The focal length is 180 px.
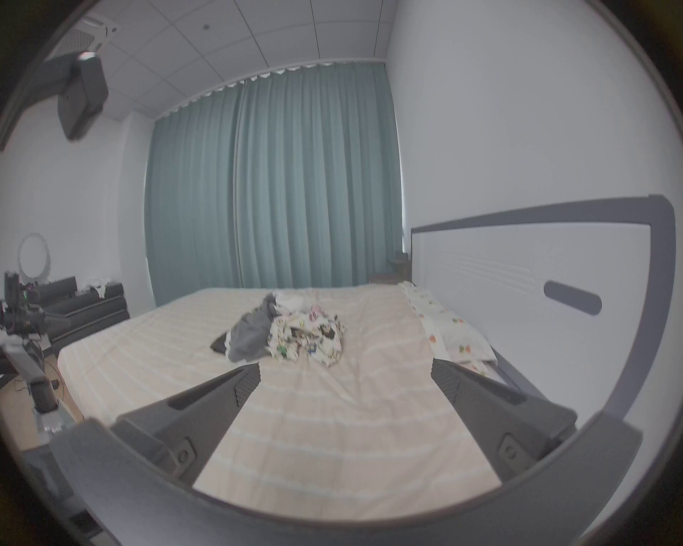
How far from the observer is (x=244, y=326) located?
2.144 ft

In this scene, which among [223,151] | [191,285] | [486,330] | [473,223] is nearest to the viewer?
[486,330]

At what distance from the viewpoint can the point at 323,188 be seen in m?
1.654

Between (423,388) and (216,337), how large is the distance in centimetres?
83.2

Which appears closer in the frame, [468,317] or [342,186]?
[468,317]

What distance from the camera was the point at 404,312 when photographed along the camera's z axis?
0.674 meters

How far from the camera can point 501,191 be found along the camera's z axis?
0.447 m

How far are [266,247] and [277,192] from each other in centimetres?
55.9

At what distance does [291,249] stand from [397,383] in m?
1.588

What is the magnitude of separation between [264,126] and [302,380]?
223.9 cm

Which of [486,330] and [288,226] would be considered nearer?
[486,330]

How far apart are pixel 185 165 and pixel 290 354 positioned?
258.0cm

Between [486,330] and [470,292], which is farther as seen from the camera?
[470,292]

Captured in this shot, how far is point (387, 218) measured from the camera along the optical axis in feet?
5.718

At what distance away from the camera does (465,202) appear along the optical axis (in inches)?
26.64

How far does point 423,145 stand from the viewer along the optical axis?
40.00 inches

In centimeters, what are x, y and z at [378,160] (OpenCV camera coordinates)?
(36.1, -109.6, 161.0)

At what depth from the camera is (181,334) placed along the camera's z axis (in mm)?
702

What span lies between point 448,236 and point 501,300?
1.485 feet

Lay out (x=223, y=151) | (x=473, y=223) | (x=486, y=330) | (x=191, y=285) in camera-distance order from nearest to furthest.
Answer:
(x=486, y=330) → (x=473, y=223) → (x=223, y=151) → (x=191, y=285)

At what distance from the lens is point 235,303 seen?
1199mm

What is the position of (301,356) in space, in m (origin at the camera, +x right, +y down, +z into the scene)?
(-0.139, 0.287, 0.594)

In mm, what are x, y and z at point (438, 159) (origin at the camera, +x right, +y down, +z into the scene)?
(544, -634, 852)
